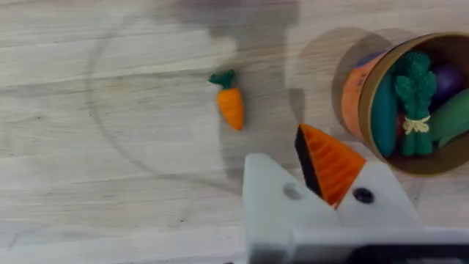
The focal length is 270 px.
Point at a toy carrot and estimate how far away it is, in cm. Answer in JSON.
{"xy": [229, 98], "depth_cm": 32.2}
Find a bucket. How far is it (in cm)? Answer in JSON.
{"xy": [445, 46], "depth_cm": 27.1}
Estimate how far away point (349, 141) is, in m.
0.36
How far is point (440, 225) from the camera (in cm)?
38.8
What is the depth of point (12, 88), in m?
0.34
